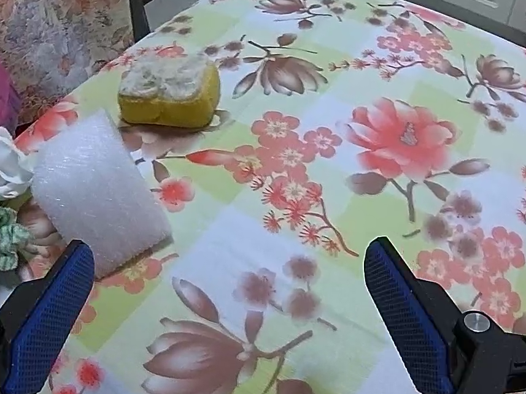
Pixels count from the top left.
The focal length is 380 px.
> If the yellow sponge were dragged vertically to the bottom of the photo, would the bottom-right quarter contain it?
no
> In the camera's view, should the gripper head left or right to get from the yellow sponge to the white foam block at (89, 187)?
left
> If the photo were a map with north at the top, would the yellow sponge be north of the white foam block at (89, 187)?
yes
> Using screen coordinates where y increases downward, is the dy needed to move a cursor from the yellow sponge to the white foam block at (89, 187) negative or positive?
positive
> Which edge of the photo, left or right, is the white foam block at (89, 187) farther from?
right
